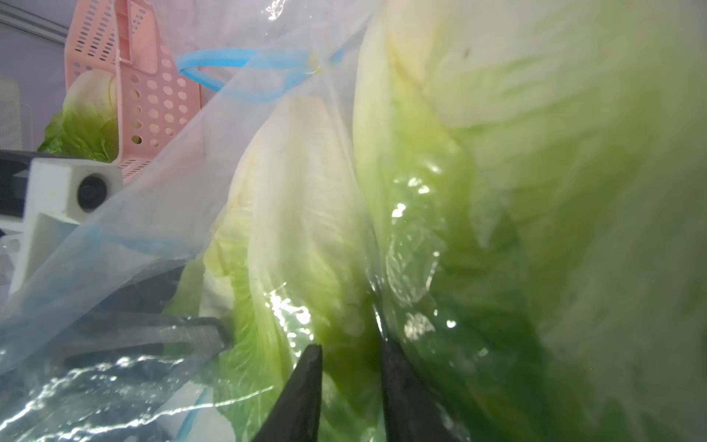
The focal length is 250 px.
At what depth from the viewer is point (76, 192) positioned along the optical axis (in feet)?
0.483

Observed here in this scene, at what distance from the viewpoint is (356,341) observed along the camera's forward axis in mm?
94

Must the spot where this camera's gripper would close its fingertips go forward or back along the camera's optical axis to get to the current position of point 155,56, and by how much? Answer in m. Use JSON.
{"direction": "forward", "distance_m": 0.177}

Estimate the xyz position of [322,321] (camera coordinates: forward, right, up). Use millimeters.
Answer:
(98, -10, -39)

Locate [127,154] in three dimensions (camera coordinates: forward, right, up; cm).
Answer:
(24.5, -21.9, 5.7)

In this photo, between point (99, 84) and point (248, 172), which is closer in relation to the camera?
point (248, 172)

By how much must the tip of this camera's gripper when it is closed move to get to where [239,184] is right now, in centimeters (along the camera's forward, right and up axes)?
(3.4, -5.8, 6.6)

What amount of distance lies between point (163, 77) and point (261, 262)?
11.42 inches

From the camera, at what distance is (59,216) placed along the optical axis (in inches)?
5.75

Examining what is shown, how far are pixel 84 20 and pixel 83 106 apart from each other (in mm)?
128

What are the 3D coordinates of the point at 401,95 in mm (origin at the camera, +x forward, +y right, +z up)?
(80, 17, 36)

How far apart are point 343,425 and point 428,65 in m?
0.117

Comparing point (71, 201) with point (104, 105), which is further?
point (104, 105)

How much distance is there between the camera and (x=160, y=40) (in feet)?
0.911

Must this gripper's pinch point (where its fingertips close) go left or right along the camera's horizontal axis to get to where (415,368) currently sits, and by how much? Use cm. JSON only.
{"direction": "right", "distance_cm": 2.1}

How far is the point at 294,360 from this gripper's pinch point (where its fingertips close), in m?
0.022

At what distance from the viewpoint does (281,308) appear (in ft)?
0.341

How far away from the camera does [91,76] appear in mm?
400

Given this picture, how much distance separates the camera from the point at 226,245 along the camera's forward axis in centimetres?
11.9

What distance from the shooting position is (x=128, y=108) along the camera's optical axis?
0.249m

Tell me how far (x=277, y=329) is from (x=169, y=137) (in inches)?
10.90

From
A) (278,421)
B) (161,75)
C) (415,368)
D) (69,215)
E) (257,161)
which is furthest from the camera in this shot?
(161,75)

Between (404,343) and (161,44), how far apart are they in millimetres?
373

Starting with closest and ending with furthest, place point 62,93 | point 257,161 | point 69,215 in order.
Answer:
1. point 257,161
2. point 69,215
3. point 62,93

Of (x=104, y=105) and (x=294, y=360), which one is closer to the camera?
(x=294, y=360)

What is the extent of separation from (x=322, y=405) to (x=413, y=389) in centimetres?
3.9

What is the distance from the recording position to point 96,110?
388 mm
